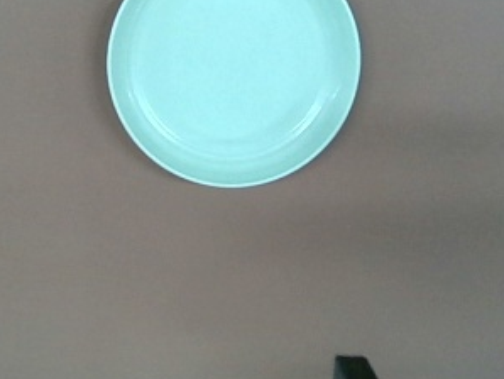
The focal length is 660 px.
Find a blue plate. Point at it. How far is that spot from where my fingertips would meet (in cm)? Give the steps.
Where the fingertips would meet: at (147, 371), depth ≈ 16.4 cm
Blue plate: at (232, 49), depth ≈ 53.0 cm
Ahead = object depth − fingertip depth = 53.0 − 16.4 = 36.6 cm
Right of the fingertips ≈ 4.5 cm
Down from the fingertips ≈ -12.7 cm
Straight-line distance = √(ahead² + right² + down²) = √(36.6² + 4.5² + (-12.7)²) = 39.0 cm
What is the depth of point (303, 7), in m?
0.521
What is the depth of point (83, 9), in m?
0.525
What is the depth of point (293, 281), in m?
0.587
